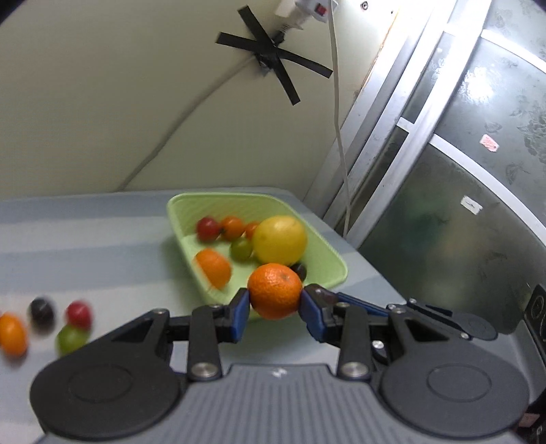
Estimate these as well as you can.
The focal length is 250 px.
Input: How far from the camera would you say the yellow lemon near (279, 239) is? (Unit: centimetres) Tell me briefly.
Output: From the lens, the yellow lemon near (279, 239) is about 28.2 centimeters away.
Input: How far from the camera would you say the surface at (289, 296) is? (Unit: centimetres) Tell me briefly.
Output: From the lens, the surface at (289, 296) is about 12.8 centimeters away.
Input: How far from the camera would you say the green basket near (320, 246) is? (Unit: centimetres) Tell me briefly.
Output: From the lens, the green basket near (320, 246) is about 32.1 centimeters away.
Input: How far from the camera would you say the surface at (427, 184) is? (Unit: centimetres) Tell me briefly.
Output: From the lens, the surface at (427, 184) is about 42.2 centimeters away.
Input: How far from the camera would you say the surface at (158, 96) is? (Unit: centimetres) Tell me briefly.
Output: From the lens, the surface at (158, 96) is about 28.8 centimeters away.
